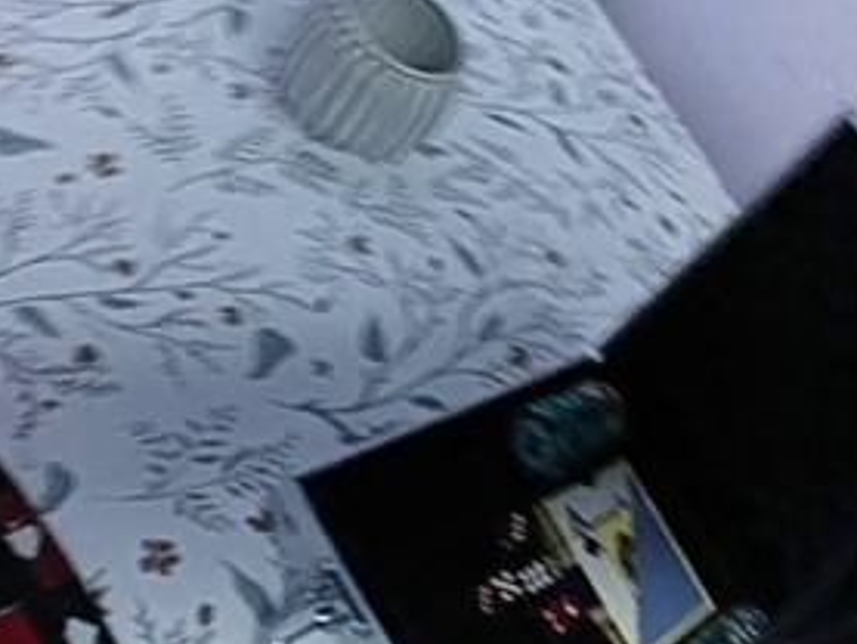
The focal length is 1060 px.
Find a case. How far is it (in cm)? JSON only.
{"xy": [846, 342], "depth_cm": 46.5}
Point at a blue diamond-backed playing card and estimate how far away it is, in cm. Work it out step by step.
Position in the image: (604, 521)
Opposite edges: (578, 483), (676, 641)
Span in the image = sqrt((676 - 578)**2 + (641 - 483)**2) = 186 px
Physical span ~ 9.1 cm
Distance from the camera = focal length * physical span / span in the image = 1060 * 9.1 / 186 = 51.9 cm
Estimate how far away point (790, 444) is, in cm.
50.2
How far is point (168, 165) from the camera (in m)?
0.504
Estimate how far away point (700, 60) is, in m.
0.909
